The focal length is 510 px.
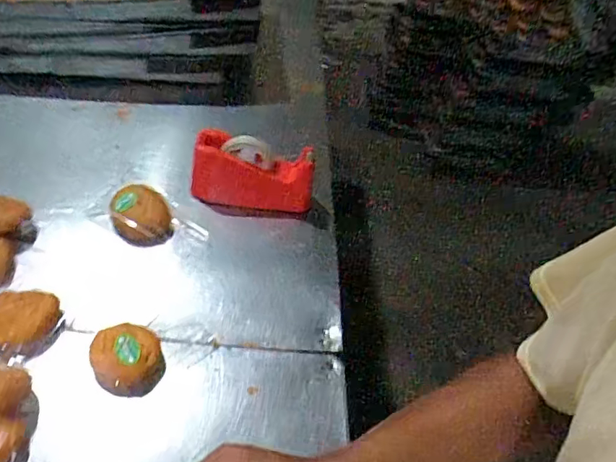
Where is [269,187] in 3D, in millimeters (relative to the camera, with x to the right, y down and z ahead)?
(-70, -74, 878)

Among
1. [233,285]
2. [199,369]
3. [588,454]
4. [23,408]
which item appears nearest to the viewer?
[588,454]

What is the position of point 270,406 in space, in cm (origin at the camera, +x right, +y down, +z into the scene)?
(-5.2, 23.1, 67.3)

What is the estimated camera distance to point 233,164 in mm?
849

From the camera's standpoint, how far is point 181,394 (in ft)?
2.146

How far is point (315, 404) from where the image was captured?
68.3 cm

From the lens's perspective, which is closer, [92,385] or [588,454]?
[588,454]

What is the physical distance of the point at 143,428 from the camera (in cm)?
62.2

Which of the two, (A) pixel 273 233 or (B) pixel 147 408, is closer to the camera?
(B) pixel 147 408

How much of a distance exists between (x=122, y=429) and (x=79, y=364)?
10.3cm

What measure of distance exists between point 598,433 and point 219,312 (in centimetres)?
51.4

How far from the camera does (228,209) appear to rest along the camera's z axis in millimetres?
883

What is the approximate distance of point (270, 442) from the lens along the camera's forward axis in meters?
0.654

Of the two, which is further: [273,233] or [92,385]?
[273,233]

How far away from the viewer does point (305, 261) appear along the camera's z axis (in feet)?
2.734

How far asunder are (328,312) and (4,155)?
660mm

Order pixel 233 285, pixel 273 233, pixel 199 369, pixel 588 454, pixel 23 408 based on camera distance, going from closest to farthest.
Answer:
pixel 588 454 < pixel 23 408 < pixel 199 369 < pixel 233 285 < pixel 273 233

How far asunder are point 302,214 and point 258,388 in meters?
0.315

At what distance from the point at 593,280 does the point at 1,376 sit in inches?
24.52

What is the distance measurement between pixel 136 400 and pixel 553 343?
47.6 cm

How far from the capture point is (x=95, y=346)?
629 millimetres

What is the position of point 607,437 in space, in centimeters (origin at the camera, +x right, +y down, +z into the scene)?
(16.4, 11.5, 30.8)

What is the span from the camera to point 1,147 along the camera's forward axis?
88.2 cm
